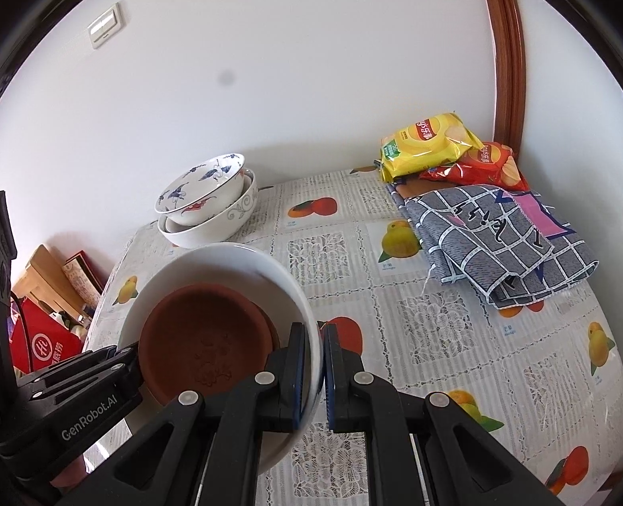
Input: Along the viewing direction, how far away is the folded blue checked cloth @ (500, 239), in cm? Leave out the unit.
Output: 25.1
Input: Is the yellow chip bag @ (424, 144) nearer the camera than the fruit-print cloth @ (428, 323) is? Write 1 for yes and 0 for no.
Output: 0
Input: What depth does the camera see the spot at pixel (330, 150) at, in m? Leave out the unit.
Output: 0.481
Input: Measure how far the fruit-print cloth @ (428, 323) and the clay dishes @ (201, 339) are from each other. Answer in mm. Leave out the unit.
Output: 222
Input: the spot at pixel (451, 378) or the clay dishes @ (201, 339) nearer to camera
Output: clay dishes @ (201, 339)
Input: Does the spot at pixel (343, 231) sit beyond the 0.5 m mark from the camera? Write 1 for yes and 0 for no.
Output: 0
